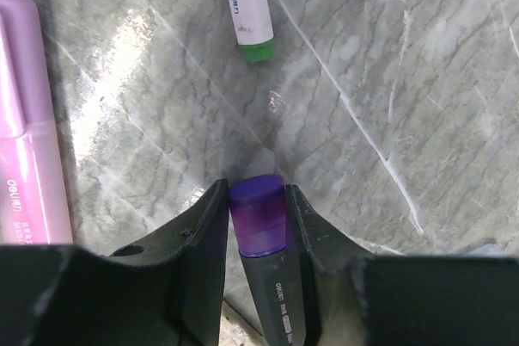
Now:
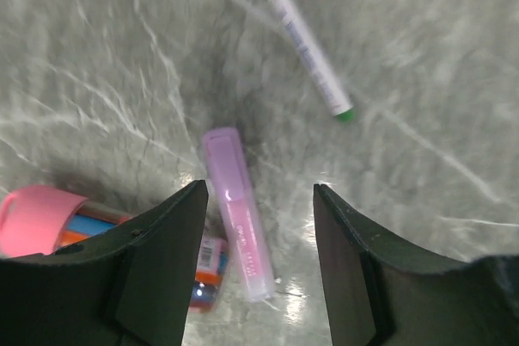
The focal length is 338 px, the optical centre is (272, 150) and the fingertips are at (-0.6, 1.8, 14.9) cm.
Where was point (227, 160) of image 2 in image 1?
out of view
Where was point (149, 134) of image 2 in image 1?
out of view
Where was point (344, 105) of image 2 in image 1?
[258, 32]
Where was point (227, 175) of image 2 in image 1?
out of view
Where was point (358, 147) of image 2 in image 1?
[263, 109]
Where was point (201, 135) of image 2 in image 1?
out of view
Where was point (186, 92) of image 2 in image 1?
out of view
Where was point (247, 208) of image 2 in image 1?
[31, 155]
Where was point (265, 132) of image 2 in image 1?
[102, 27]
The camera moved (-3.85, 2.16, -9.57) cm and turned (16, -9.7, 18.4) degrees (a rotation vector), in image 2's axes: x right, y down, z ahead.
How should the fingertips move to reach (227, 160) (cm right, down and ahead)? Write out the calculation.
Same point in image 1: out of view, so can't triangulate
Estimated depth ≈ 20.9 cm
Right of the camera = (x - centre x) × depth / focal length = (227 - 272) × 20.9 / 338 = -2.8 cm
Down from the camera = (y - centre y) × depth / focal length = (160 - 150) × 20.9 / 338 = 0.6 cm
From the fingertips = (right, down, depth) - fingertips = (-2.8, 0.6, 20.9) - (-0.6, 1.8, 14.9) = (-2.2, -1.2, 6.0) cm
Between the fingers? no
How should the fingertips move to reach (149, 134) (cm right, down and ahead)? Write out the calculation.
Same point in image 1: out of view, so can't triangulate
Estimated depth ≈ 21.7 cm
Right of the camera = (x - centre x) × depth / focal length = (149 - 272) × 21.7 / 338 = -7.9 cm
Down from the camera = (y - centre y) × depth / focal length = (134 - 150) × 21.7 / 338 = -1.0 cm
From the fingertips = (right, down, depth) - fingertips = (-7.9, -1.0, 21.7) - (-0.6, 1.8, 14.9) = (-7.3, -2.8, 6.8) cm
Between the fingers? no
